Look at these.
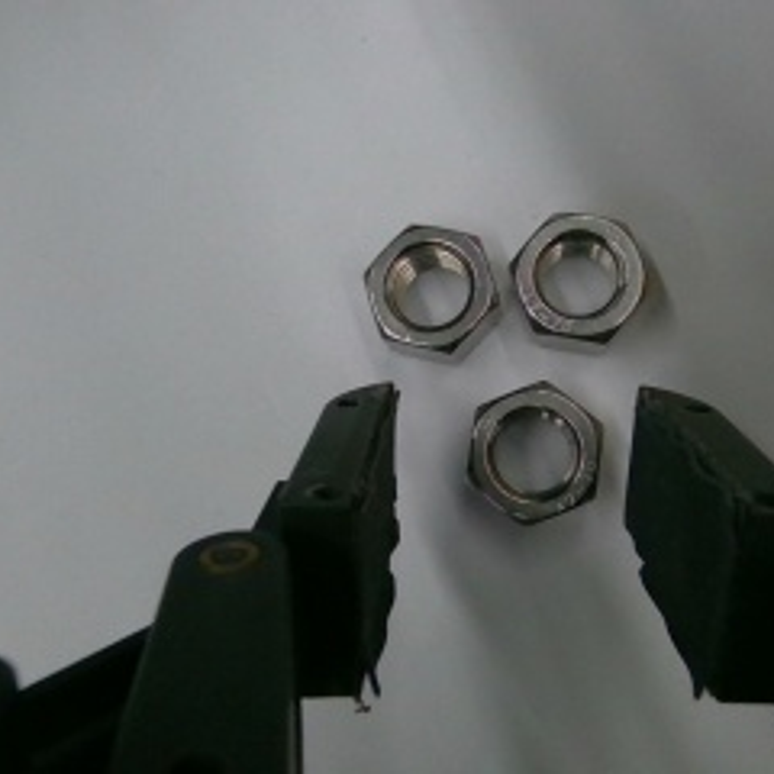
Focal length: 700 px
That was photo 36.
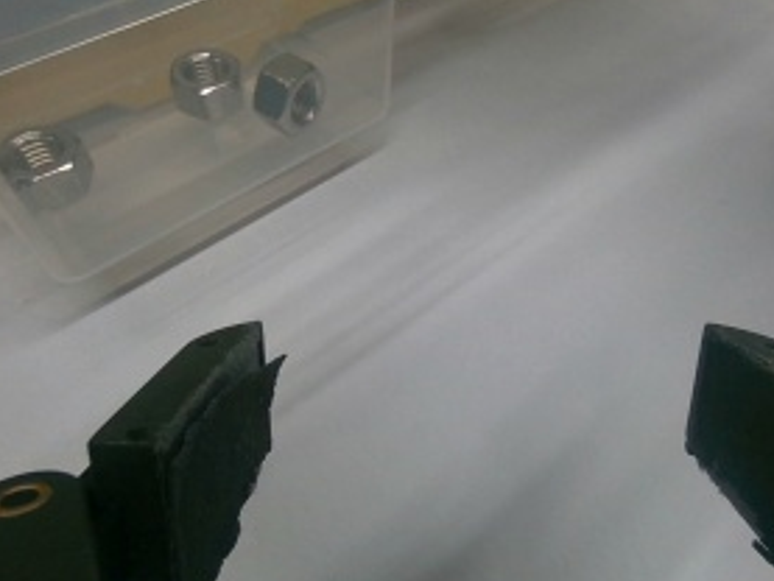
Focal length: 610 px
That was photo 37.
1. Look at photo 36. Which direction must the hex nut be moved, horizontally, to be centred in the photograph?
Left
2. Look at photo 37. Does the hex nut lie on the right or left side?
Left
